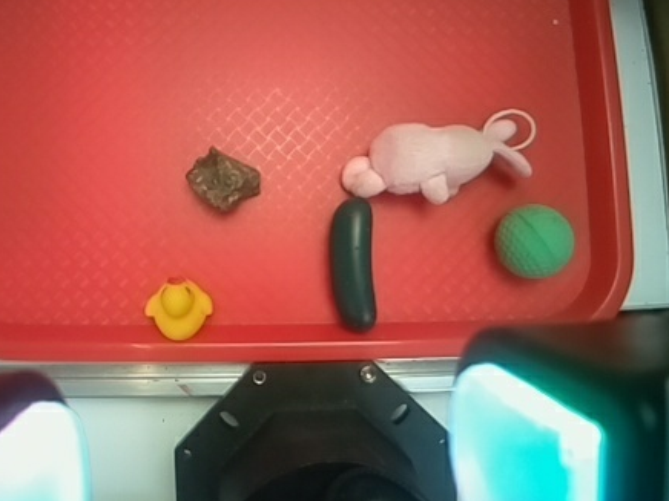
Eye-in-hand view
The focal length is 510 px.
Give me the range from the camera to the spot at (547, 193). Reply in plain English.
In camera coordinates, the spot at (547, 193) has a depth of 31.8 cm.
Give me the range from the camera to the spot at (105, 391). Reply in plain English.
In camera coordinates, the spot at (105, 391) has a depth of 27.5 cm.
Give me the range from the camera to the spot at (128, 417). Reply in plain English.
In camera coordinates, the spot at (128, 417) has a depth of 27.8 cm.
